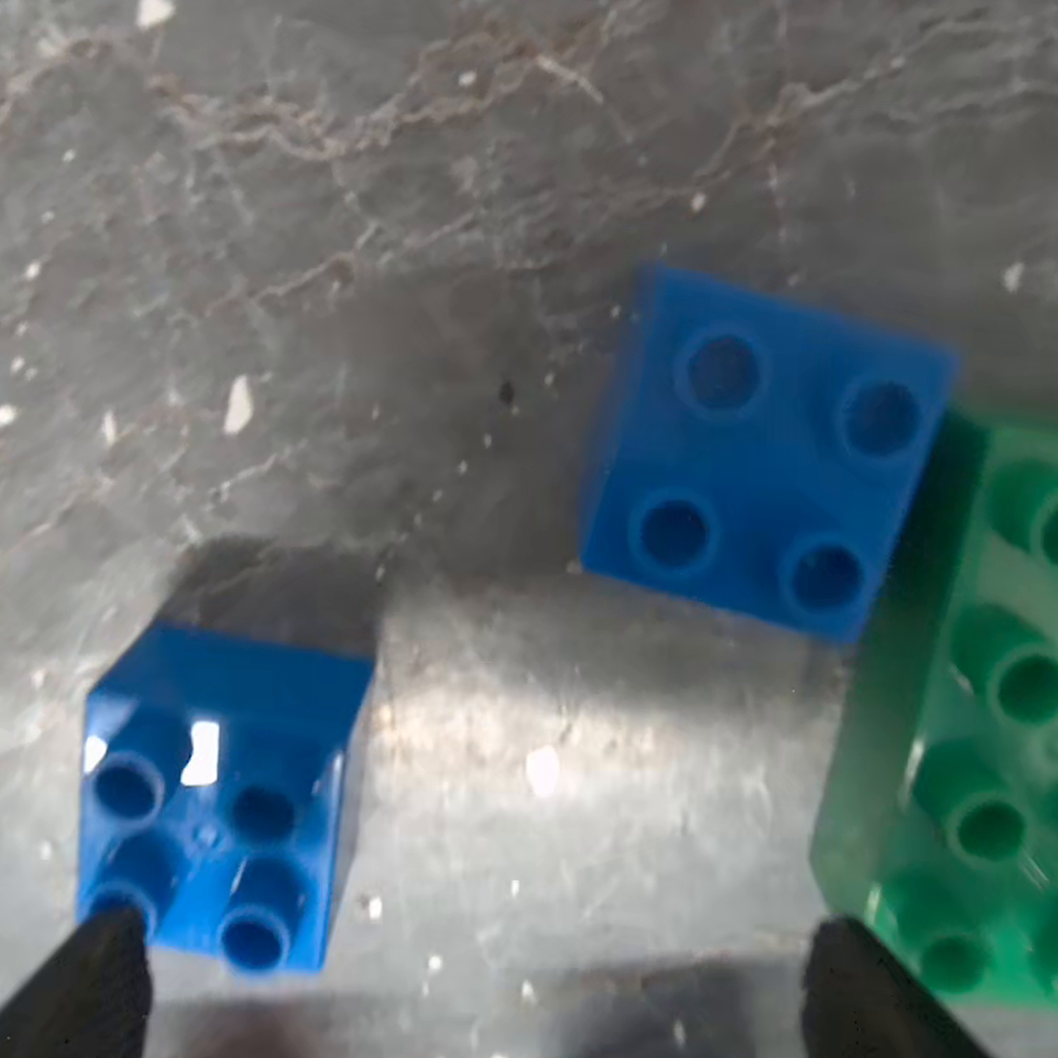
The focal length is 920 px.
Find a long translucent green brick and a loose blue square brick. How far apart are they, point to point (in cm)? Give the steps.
Long translucent green brick: pixel (1057, 721), depth ≈ 10.1 cm
Loose blue square brick: pixel (219, 792), depth ≈ 10.8 cm
Gap across the image ≈ 9.5 cm
Depth gap = 10.8 - 10.1 = 0.7 cm
Total distance = √(gap across the image² + depth gap²) = √(9.5² + 0.7²) = 9.5 cm
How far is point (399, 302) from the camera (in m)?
0.11
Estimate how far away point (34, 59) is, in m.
0.11
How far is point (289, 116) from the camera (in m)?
0.11
